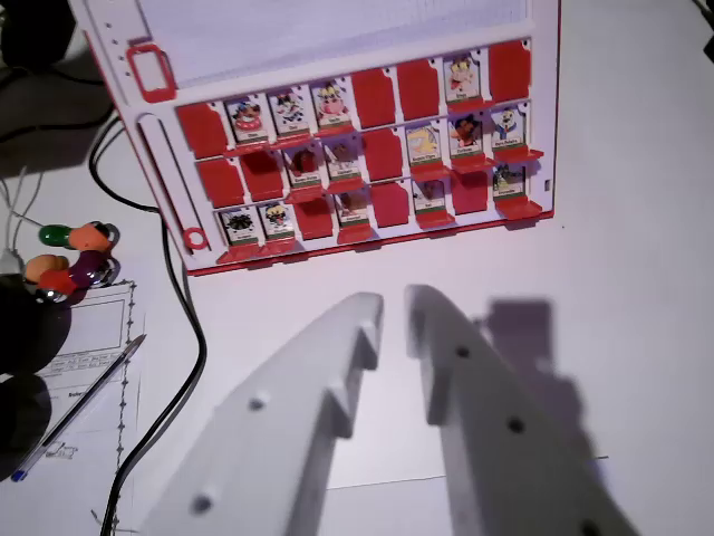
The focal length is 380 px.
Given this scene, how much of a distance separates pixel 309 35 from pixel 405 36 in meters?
0.064

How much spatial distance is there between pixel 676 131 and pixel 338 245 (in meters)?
0.303

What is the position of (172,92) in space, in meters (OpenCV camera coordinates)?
(-0.129, -0.113, 0.270)

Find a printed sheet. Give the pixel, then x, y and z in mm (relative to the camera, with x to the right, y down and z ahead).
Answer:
[94,335], at (-225, 70, 330)

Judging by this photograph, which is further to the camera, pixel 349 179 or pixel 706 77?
pixel 706 77

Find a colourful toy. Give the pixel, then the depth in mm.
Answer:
[88, 267], 333 mm

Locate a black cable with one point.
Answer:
(202, 345)

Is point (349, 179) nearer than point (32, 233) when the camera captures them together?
Yes

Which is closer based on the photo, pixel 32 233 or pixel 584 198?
pixel 584 198

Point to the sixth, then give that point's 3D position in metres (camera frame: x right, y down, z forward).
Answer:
(430,197), at (0.057, -0.045, 0.306)

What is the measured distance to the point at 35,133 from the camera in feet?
1.358

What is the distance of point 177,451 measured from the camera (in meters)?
0.292

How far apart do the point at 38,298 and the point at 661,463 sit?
1.598ft

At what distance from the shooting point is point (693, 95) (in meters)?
0.334

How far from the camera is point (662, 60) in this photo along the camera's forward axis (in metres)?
0.348

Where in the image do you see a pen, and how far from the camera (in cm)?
(79,407), 31.1 cm

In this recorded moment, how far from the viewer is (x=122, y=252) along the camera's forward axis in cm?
35.3

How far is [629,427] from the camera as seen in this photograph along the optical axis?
0.264m

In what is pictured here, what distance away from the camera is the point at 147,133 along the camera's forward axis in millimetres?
280

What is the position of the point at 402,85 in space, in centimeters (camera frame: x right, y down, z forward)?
(3.1, -11.9, 27.2)

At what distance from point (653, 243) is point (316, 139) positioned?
0.272 metres

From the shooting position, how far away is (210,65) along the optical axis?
0.264 meters
